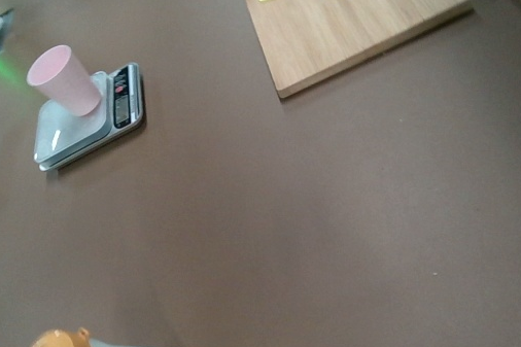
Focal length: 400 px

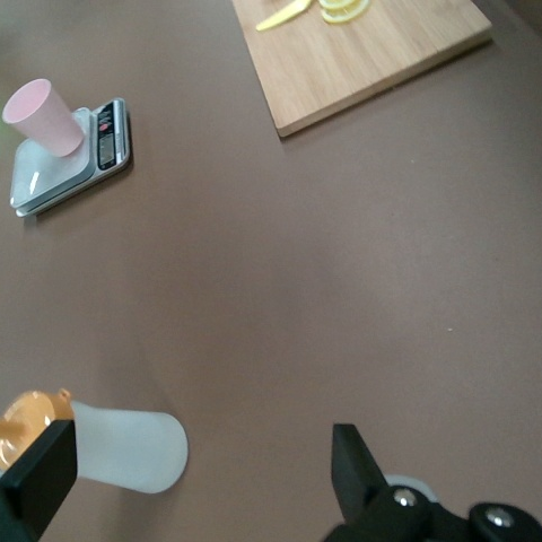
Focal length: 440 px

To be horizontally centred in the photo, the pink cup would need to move right.
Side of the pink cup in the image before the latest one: left.
